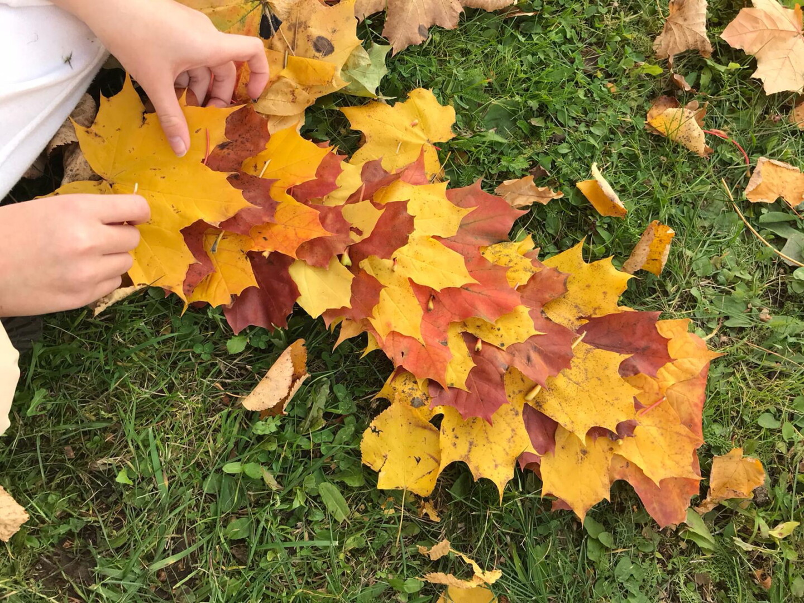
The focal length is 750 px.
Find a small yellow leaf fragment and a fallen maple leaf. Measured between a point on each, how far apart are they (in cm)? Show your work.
Small yellow leaf fragment: at (280, 381), depth ≈ 66.5 cm
Fallen maple leaf: at (402, 131), depth ≈ 68.2 cm
Difference across the image ≈ 25.2 cm
Depth difference = 68.2 − 66.5 = 1.7 cm
Distance = √(difference across the image² + depth difference²) = √(25.2² + 1.7²) = 25.3 cm
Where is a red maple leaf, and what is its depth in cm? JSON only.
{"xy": [264, 295], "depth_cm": 63.1}
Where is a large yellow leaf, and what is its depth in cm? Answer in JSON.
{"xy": [161, 179], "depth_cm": 57.3}
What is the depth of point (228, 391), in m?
0.677
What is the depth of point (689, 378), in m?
0.666
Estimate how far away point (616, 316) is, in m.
0.646
